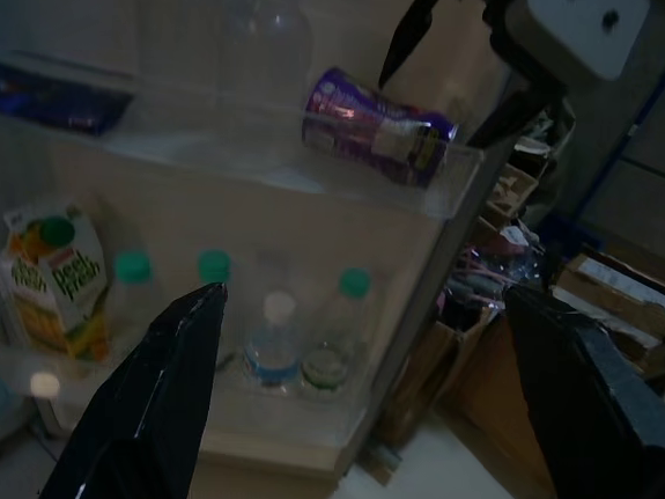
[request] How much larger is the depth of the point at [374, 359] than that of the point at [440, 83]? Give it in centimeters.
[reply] 15.6
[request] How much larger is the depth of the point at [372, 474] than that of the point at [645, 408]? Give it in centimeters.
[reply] 68.4
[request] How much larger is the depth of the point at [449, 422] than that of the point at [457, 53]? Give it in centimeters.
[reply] 53.3
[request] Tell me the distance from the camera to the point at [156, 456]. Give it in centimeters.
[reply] 6.7
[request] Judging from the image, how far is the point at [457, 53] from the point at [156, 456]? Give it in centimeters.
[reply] 32.9
